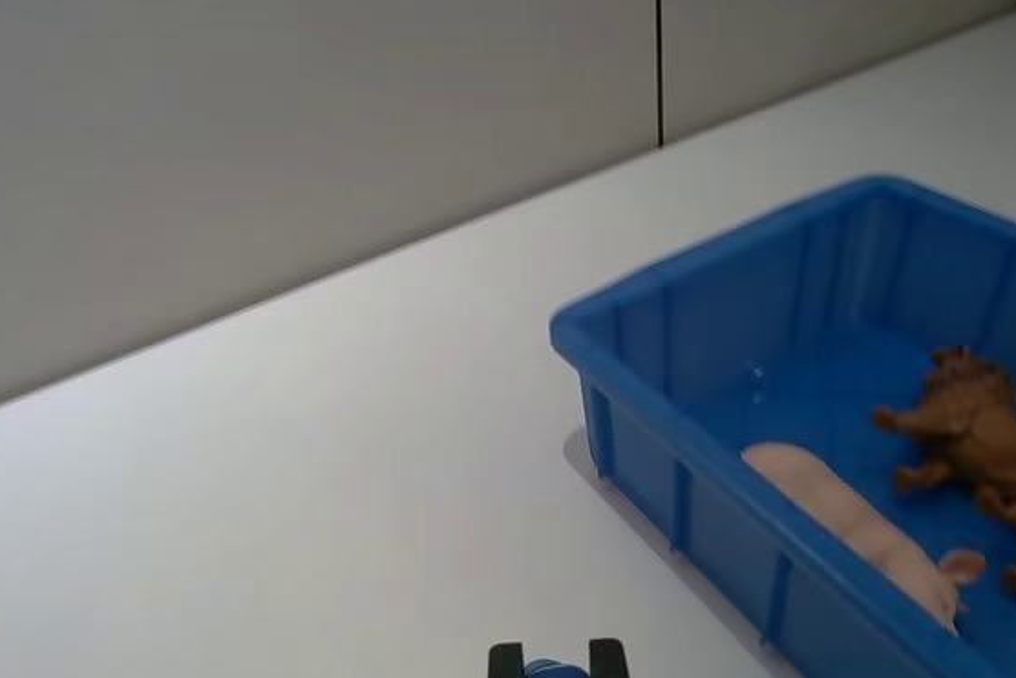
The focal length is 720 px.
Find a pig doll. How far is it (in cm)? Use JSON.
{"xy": [806, 479], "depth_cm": 23.6}
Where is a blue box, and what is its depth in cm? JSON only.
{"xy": [806, 318], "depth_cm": 32.5}
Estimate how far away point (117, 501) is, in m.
0.316
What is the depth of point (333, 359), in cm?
38.0
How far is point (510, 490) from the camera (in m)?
0.296
